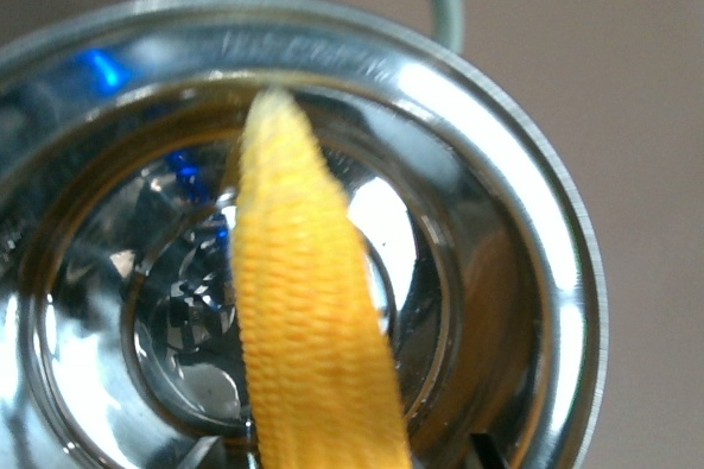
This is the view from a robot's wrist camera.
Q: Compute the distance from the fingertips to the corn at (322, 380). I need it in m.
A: 0.028 metres.
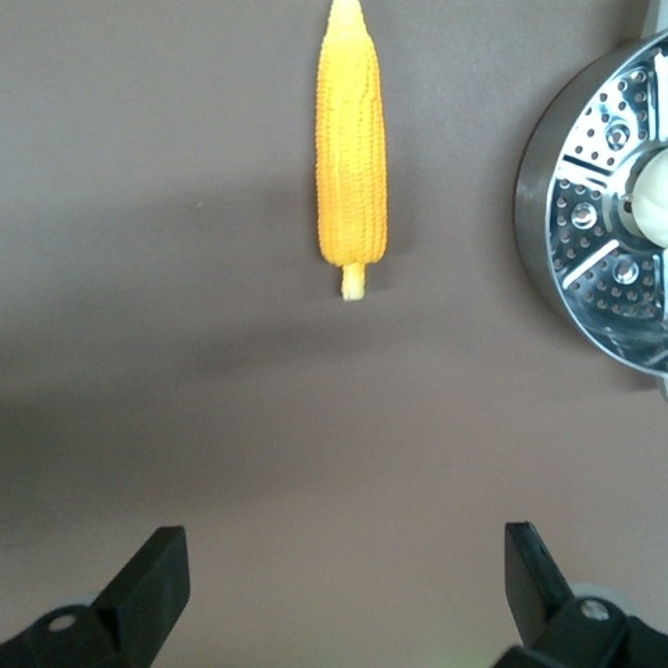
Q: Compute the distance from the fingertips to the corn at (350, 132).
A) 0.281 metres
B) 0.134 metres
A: A) 0.281 metres
